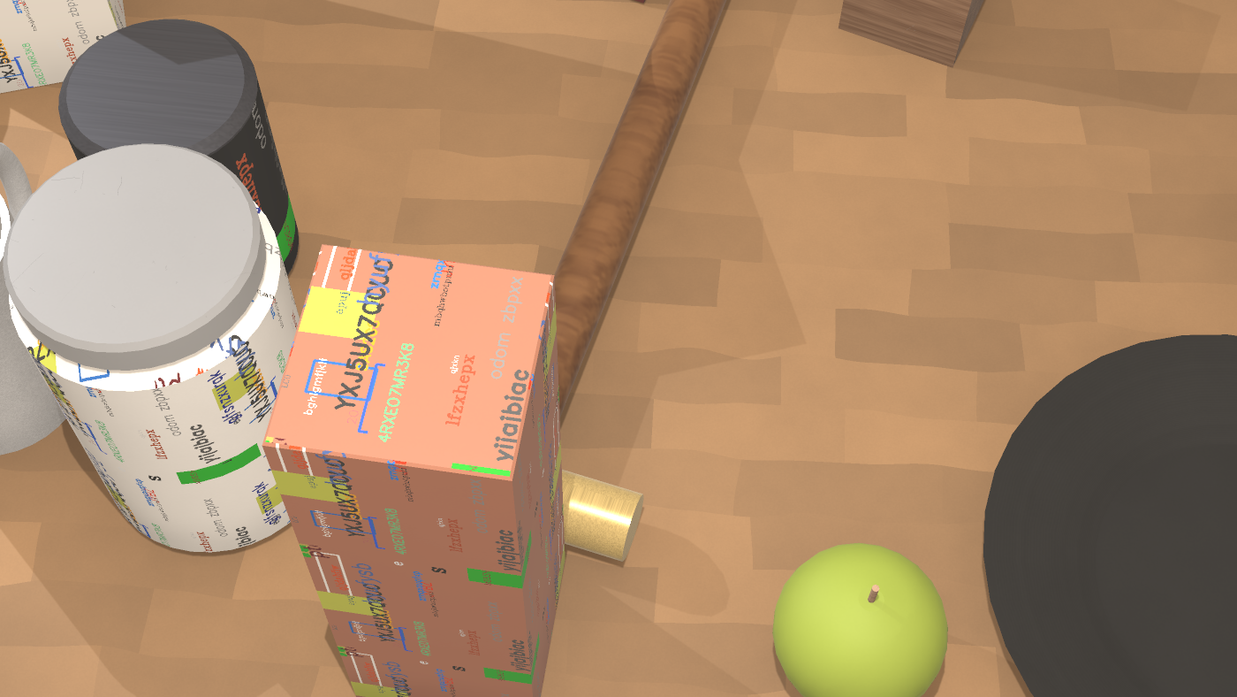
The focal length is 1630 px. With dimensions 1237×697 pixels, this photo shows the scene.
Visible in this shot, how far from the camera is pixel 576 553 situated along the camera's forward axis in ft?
2.08

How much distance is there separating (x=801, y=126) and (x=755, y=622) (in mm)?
243

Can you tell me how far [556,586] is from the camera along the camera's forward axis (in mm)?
605

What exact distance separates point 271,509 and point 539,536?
14.4cm

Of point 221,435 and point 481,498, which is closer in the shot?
point 481,498

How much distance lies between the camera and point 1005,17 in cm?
78.0

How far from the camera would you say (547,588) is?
22.44 inches

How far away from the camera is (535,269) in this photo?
702 mm

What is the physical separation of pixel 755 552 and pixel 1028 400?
13.5 centimetres

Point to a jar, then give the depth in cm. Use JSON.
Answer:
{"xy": [160, 335], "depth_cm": 50.5}

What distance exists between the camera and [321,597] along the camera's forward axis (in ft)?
1.70

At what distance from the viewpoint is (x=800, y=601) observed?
57.2cm

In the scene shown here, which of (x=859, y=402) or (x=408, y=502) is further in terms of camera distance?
(x=859, y=402)

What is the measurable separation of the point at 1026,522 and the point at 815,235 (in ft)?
0.53

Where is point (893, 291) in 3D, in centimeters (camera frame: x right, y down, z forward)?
(11.8, -2.4, 69.8)

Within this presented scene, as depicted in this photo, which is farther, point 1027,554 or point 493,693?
point 1027,554

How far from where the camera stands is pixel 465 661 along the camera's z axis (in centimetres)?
55.0

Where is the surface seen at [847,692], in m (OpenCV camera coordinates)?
(0.079, 0.119, 0.563)
